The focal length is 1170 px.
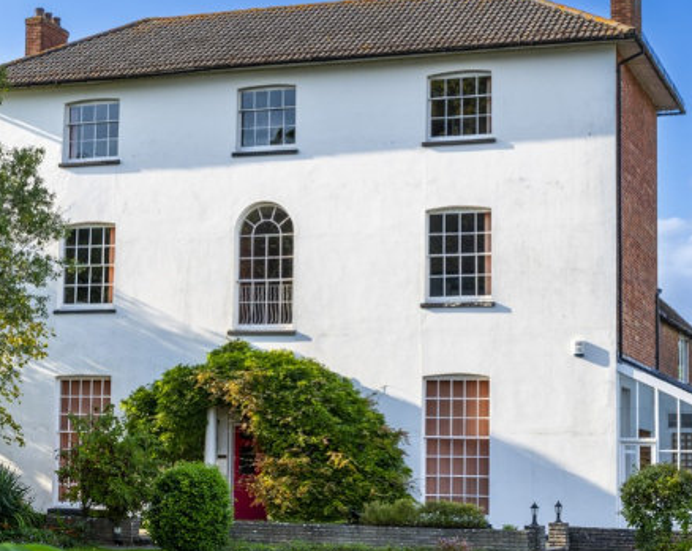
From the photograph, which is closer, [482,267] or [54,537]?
[54,537]

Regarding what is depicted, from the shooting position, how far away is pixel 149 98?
26.3 metres

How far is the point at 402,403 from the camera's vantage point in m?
23.7

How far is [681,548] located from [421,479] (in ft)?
23.9

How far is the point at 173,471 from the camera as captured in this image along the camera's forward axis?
17736 mm

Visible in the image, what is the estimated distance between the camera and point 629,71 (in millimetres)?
24545

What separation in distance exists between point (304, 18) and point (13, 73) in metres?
6.89

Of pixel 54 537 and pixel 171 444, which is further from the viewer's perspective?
pixel 171 444

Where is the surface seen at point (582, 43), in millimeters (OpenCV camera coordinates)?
(4642, -4566, 23367)

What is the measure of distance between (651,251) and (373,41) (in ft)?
25.2

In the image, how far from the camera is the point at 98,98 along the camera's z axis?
26.6 m

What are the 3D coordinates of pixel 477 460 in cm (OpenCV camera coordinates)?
(265, 372, 2344)

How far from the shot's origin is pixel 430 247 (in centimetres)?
2417

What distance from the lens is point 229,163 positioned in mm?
25504

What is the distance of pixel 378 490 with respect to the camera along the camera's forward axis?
22.4 m

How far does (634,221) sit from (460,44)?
5.12 metres

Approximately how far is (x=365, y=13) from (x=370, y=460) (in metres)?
10.4

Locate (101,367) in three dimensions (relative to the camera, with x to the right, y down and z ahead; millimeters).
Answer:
(-5401, 2025, 25535)

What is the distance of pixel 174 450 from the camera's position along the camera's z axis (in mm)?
23161

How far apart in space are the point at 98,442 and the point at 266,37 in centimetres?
1091

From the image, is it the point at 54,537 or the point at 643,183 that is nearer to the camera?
the point at 54,537
